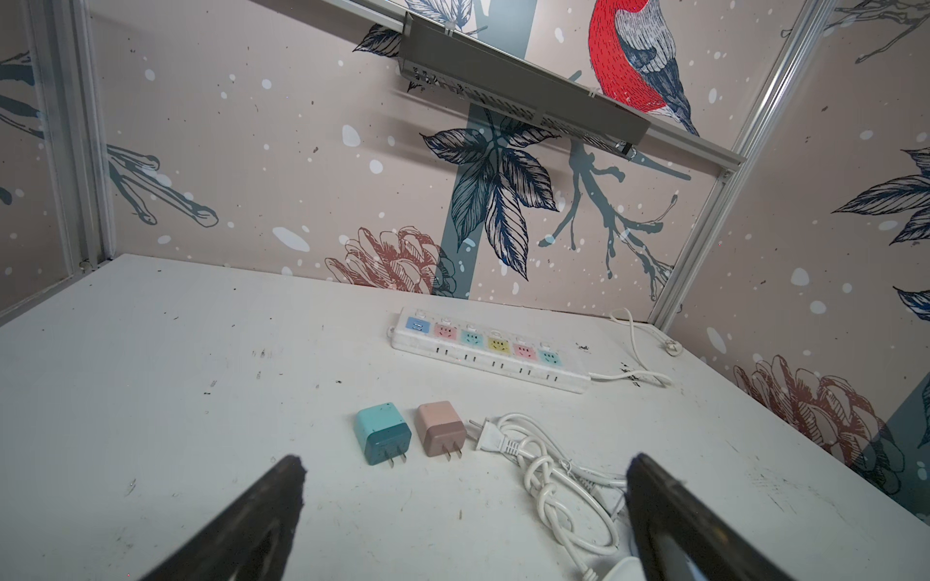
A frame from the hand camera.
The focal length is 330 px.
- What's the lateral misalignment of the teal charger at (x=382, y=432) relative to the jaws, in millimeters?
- 72 millimeters to the left.
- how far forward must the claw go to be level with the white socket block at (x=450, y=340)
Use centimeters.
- Roughly 33.0 centimeters.
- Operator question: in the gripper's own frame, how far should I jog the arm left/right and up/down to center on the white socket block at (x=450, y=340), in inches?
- Shift 0.5 inches to the left and 7.7 inches down.
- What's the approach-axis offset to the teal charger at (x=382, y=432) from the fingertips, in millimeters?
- Estimated 154 millimeters.
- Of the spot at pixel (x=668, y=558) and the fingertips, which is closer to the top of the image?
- The fingertips are nearer the top of the image than the spot at pixel (x=668, y=558).
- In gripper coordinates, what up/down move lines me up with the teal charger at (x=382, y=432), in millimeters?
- In the gripper's own frame, the vertical correction needed to align with the teal charger at (x=382, y=432) is 166 millimeters down.
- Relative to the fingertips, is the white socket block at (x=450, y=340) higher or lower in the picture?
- In the picture, the white socket block at (x=450, y=340) appears higher than the fingertips.
